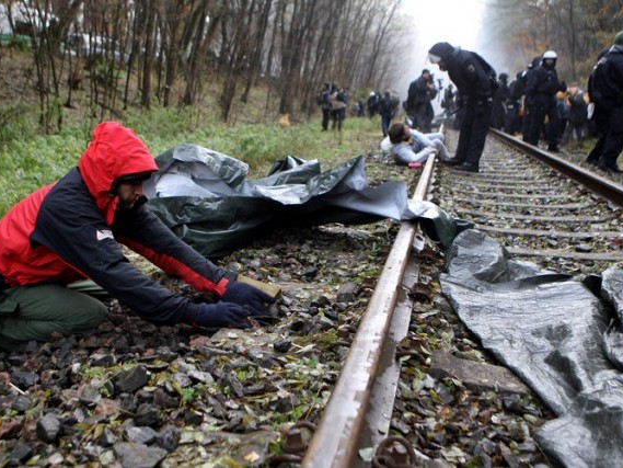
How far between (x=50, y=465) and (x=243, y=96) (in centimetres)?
2052

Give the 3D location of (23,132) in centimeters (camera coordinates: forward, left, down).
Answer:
(830, 428, -151)

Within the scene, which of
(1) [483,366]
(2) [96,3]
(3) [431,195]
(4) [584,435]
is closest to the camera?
(4) [584,435]

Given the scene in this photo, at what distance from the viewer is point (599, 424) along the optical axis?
1871 millimetres

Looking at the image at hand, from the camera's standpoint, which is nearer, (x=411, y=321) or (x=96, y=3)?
(x=411, y=321)

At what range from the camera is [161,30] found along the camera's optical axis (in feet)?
45.4

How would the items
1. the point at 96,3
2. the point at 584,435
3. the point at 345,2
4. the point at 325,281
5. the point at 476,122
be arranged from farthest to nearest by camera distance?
the point at 345,2
the point at 96,3
the point at 476,122
the point at 325,281
the point at 584,435

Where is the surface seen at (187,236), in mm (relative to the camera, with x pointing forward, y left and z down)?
(4107, 905, 16)

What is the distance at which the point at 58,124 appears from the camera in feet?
31.2

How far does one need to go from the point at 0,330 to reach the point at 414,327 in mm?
2273

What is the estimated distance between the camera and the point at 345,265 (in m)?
3.98

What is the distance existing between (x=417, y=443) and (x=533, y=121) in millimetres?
12688

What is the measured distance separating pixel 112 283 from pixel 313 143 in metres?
11.1

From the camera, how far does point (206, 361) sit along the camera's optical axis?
247 centimetres

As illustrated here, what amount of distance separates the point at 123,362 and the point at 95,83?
32.1ft

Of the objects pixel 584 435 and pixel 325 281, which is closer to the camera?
pixel 584 435

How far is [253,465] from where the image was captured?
5.57ft

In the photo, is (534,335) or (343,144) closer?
(534,335)

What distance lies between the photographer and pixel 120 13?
1151cm

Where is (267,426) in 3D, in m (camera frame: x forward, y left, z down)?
(1.93, 0.15, 0.66)

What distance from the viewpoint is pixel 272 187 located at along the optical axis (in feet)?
16.0

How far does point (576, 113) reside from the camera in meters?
14.3

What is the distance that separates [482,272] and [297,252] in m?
1.43
